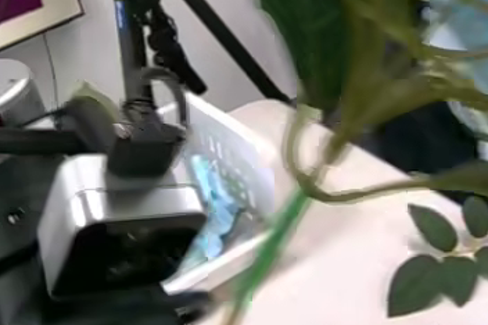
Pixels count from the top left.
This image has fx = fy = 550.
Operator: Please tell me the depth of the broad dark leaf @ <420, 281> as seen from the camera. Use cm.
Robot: 51.1 cm
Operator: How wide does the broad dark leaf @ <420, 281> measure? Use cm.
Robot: 4.7 cm
